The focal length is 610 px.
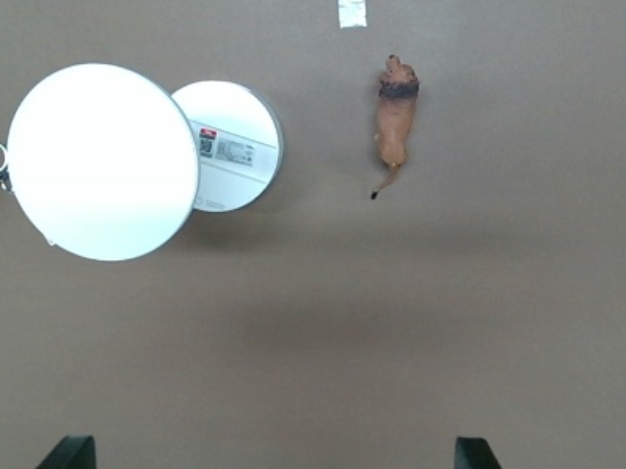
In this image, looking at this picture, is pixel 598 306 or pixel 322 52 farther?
pixel 598 306

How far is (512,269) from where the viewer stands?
0.583 metres

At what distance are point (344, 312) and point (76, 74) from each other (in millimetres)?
351

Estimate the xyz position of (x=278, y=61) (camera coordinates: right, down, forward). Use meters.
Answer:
(-0.032, -0.158, 0.553)

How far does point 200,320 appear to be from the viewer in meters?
0.613

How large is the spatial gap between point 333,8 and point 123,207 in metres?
0.290

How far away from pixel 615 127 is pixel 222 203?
0.365 m

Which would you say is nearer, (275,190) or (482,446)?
(482,446)

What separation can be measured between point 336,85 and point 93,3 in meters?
0.234

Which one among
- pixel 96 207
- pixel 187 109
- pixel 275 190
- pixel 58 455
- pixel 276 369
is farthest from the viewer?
pixel 276 369

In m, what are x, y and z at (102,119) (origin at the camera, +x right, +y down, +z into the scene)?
(-0.121, -0.066, 0.347)

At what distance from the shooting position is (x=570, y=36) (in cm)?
53.4

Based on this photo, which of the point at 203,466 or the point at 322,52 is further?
the point at 203,466

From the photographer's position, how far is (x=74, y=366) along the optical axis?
0.631 meters

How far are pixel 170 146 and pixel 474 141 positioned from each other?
0.315 m

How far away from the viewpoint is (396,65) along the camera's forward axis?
485 mm

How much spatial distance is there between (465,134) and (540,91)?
76mm

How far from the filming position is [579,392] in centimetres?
60.7

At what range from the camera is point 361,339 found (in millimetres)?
607

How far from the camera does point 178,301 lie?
61.0 centimetres

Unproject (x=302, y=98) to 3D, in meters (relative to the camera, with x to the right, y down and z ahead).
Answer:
(-0.010, -0.126, 0.559)

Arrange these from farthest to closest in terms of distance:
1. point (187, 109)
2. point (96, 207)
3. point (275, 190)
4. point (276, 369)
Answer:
point (276, 369) → point (275, 190) → point (187, 109) → point (96, 207)

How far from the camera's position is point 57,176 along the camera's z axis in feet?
1.171
